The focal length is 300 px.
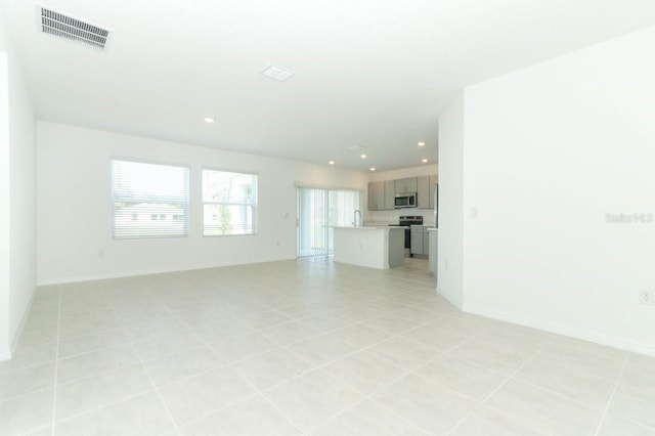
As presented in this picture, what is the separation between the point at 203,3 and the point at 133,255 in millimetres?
4964

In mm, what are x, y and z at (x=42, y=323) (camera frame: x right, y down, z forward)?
(-2931, 1089, 3068)

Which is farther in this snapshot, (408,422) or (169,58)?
(169,58)

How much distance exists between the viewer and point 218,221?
6777 mm

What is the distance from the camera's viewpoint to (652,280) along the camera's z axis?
2.40m

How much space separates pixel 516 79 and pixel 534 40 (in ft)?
1.92

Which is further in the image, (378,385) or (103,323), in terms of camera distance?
(103,323)

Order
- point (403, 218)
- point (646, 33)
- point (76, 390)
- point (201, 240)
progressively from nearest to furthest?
point (76, 390), point (646, 33), point (201, 240), point (403, 218)

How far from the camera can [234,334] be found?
283 centimetres

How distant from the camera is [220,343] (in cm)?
262

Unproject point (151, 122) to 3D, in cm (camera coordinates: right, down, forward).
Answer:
(-281, -153, 478)

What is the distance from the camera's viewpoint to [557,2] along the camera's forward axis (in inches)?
82.7

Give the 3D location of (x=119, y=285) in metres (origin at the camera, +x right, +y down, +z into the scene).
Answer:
(-3.37, 1.08, 4.83)

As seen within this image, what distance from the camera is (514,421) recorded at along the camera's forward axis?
161cm

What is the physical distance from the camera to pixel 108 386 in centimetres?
195

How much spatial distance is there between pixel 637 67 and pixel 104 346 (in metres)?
5.04

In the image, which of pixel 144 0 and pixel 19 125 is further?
pixel 19 125

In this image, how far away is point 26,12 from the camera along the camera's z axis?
2.25 m

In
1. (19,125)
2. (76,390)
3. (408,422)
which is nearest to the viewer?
(408,422)

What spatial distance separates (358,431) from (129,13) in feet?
10.4

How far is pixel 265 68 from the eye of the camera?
9.95 feet

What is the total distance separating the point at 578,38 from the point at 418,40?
1358 millimetres

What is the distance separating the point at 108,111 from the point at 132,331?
3.21m
